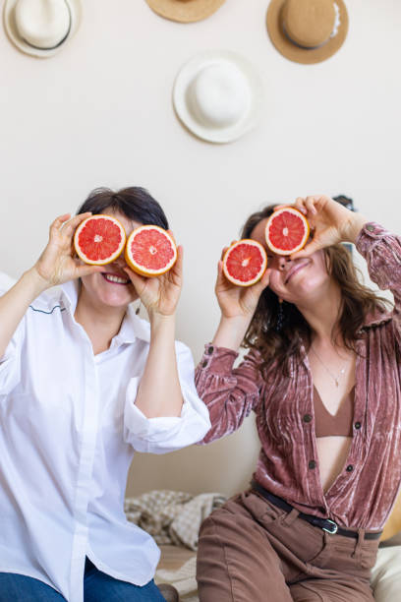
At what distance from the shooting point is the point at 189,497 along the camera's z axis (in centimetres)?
313

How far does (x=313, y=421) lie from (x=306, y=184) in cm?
165

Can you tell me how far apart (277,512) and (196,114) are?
220 centimetres

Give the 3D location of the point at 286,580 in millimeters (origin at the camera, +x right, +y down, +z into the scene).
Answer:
(327, 1062, 2092)

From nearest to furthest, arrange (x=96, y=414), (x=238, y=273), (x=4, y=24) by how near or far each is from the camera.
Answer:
(x=96, y=414) → (x=238, y=273) → (x=4, y=24)

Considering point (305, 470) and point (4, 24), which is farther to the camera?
point (4, 24)

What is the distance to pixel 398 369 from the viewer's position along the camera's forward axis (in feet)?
7.24

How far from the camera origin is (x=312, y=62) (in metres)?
3.28

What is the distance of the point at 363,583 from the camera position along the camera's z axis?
2066mm

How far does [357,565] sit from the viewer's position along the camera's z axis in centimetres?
207

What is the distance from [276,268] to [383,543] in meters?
1.41

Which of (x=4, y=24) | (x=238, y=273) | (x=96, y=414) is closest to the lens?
(x=96, y=414)

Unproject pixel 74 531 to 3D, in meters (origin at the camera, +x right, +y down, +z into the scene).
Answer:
(-0.43, 0.79, 1.88)

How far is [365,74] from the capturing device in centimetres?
332

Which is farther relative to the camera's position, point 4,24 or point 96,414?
point 4,24

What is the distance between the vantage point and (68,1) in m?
3.10

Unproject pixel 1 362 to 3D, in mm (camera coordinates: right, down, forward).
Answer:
(-666, 205, 1843)

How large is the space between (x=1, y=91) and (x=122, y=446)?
7.35ft

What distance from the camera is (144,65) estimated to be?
3.23m

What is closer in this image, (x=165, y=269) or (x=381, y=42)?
(x=165, y=269)

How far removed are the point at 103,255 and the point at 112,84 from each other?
1.68 m

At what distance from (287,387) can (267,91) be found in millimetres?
1883

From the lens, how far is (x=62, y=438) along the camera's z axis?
73.7 inches
